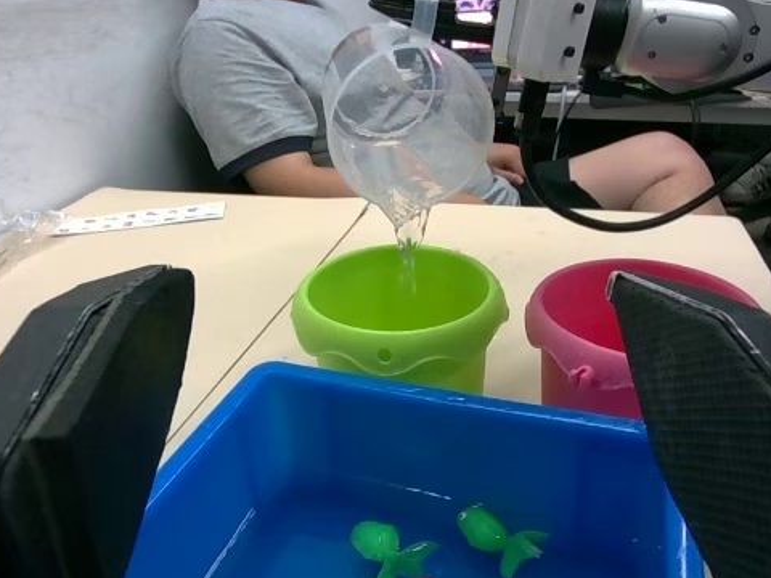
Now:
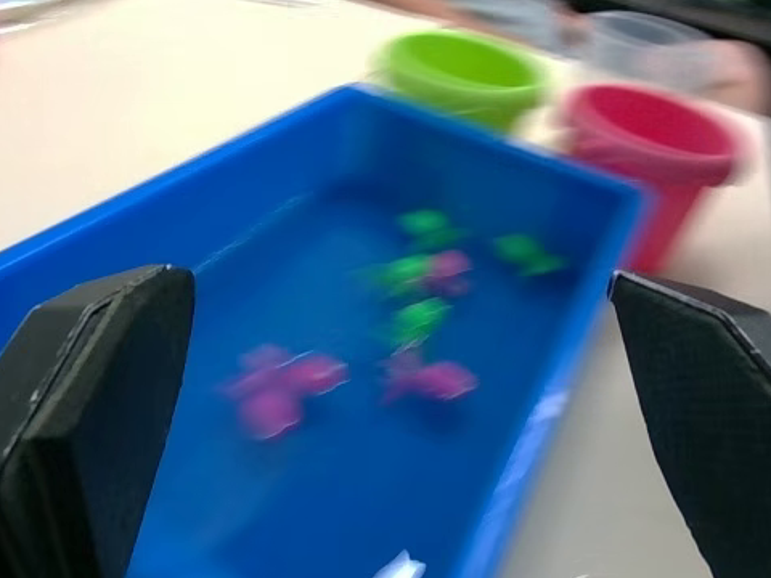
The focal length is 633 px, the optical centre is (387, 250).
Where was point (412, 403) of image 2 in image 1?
out of view
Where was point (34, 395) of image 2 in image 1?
on the gripper
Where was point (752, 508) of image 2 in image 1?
on the gripper
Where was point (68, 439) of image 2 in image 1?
on the gripper
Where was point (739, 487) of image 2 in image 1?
on the gripper
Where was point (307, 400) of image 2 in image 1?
out of view
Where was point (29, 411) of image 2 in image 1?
on the gripper
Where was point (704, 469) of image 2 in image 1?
on the gripper
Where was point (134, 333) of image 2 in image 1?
on the gripper
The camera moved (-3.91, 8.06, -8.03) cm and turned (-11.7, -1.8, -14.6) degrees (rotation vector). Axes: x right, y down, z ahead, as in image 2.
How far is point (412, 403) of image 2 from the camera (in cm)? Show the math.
Same point in image 1: out of view, so can't triangulate
Depth: about 26.3 cm
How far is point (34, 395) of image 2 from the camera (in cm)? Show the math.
Same point in image 1: it moves with the camera, so can't triangulate
Depth: about 6.0 cm
